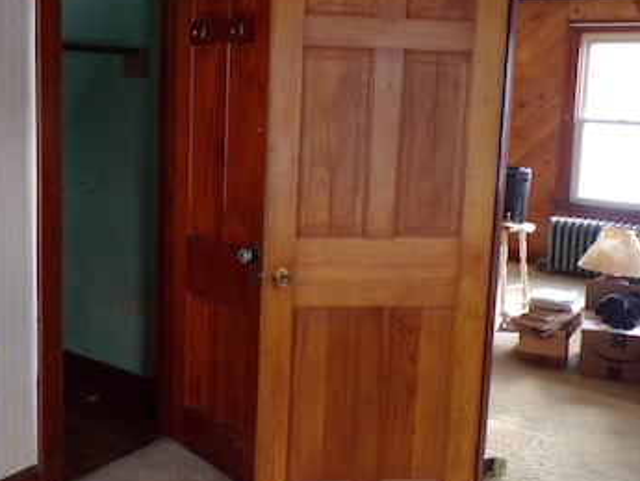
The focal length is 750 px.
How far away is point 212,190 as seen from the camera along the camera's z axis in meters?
2.87

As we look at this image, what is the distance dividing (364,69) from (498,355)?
8.73ft

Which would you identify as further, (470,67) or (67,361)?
(67,361)

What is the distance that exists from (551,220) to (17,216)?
16.7 feet

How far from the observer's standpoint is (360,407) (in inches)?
102

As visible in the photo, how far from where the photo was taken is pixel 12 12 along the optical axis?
2.32m

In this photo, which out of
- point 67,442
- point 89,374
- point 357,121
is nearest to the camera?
point 357,121

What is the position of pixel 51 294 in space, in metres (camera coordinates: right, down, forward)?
(-0.95, 0.19, 2.60)

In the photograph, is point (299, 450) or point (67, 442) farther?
point (67, 442)

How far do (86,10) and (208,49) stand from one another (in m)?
0.78

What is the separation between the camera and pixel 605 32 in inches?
252

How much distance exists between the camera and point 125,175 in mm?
3469

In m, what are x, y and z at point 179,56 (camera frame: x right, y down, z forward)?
(-0.56, -0.72, 2.89)

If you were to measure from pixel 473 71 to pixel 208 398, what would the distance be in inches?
64.7

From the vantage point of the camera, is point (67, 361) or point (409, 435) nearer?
point (409, 435)

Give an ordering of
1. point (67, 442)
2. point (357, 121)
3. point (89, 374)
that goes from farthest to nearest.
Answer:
point (89, 374)
point (67, 442)
point (357, 121)

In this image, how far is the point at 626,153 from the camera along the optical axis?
652 cm

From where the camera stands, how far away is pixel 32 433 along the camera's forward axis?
104 inches

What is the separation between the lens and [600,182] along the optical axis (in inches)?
263

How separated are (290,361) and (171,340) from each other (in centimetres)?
84

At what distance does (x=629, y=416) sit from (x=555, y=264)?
2886mm

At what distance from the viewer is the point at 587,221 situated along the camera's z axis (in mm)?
6475

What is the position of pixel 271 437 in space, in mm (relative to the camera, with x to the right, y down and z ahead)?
(-165, 648, 2550)
